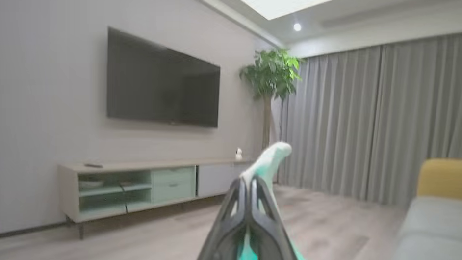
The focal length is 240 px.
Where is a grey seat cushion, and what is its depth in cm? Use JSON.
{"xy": [458, 220], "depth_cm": 135.8}
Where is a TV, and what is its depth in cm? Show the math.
Location: (164, 83)
Edge pixels: (158, 121), (165, 47)
Span in pixels = √((165 - 158)² + (121 - 47)²) = 74 px
True span ≈ 69.2 cm
Depth = focal length × true span / span in pixels = 240 × 69.2 / 74 = 224.4 cm
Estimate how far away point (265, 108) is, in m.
3.505
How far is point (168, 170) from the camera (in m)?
2.159
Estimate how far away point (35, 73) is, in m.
1.621
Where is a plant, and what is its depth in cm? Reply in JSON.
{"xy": [270, 75], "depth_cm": 309.9}
